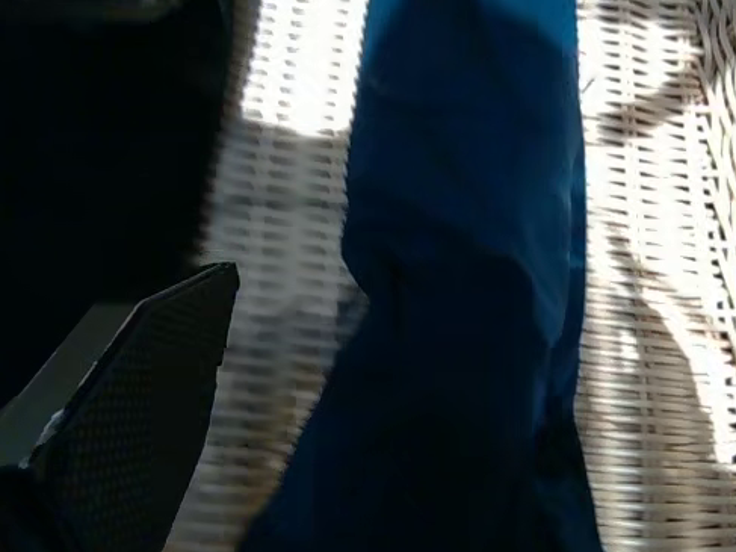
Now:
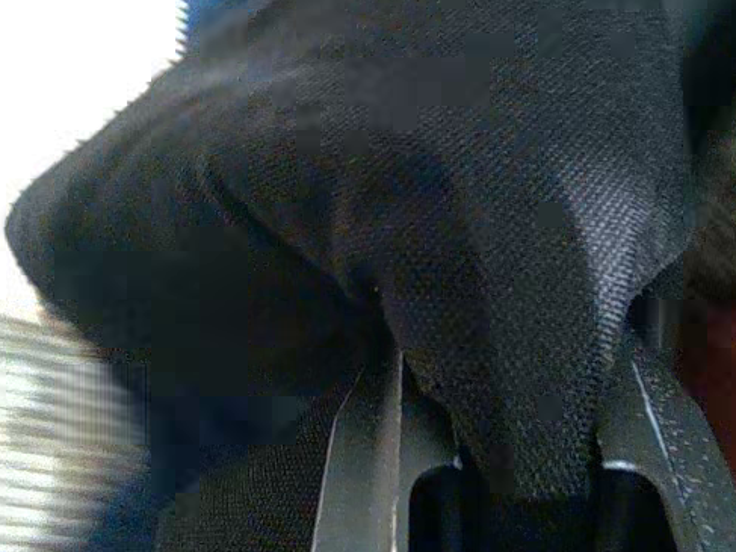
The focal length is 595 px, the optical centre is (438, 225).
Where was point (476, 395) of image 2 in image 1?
moved
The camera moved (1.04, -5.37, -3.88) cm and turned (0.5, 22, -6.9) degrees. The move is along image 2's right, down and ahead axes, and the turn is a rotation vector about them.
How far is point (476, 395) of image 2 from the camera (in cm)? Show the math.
In image 1: it moved, so can't triangulate
Estimated depth ≈ 7.5 cm
